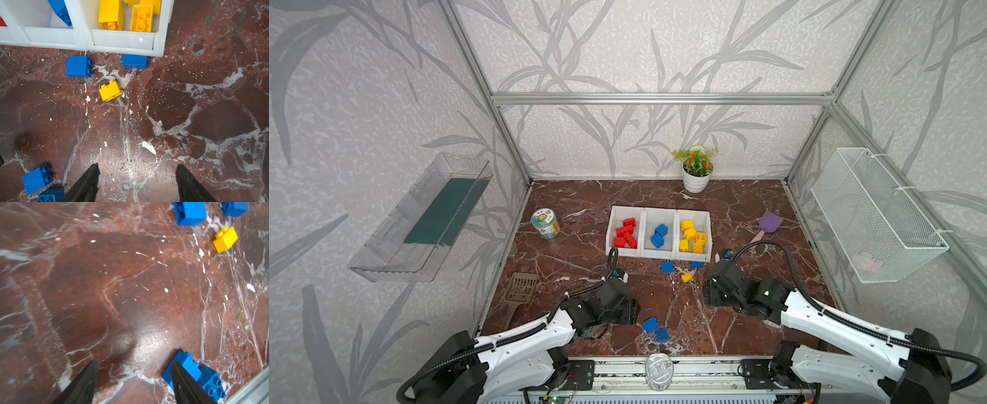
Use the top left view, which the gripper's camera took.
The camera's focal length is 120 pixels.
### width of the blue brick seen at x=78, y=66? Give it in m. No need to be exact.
0.04 m.

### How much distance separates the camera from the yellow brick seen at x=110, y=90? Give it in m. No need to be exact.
0.19 m.

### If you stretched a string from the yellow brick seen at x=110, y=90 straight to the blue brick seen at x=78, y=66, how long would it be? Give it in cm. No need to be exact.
7 cm.

